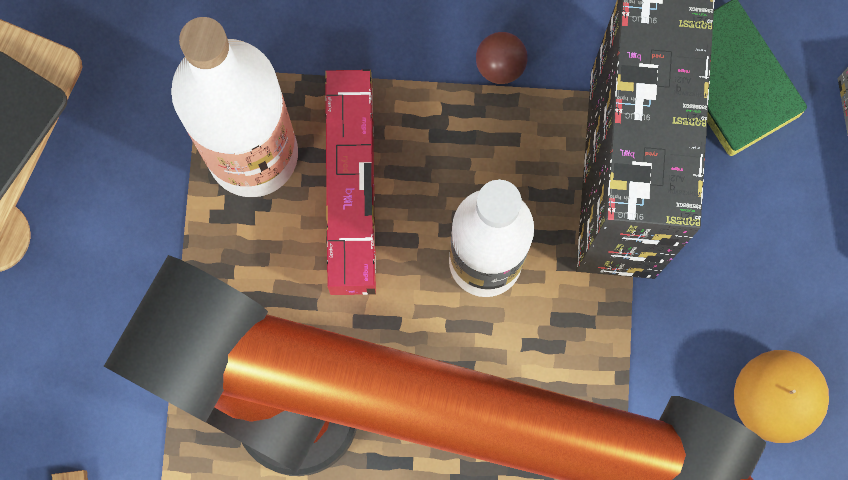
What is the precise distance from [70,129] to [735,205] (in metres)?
0.556

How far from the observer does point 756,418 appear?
1.210m

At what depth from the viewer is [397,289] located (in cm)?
128.0

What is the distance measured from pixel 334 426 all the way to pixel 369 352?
0.238 metres

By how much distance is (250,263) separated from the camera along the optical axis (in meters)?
1.284

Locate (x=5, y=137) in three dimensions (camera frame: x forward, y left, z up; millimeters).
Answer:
(1169, 312, 76)

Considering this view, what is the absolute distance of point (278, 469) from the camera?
122.0 cm

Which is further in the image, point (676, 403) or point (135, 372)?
point (676, 403)

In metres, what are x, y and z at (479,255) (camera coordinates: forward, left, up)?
(1.131, -0.040, -0.011)

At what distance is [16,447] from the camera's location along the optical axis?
1258mm

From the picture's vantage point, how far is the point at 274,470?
4.006 ft

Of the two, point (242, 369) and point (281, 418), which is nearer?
point (242, 369)

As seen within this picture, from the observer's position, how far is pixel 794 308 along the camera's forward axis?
4.198 feet

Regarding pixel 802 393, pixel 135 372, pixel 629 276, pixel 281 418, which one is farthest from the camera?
pixel 629 276

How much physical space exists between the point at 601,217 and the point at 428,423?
0.207 m

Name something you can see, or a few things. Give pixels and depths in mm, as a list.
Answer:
- bottle [233, 110]: 1086 mm

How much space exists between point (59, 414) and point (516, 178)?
16.46 inches

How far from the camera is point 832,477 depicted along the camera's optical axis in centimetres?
125.4
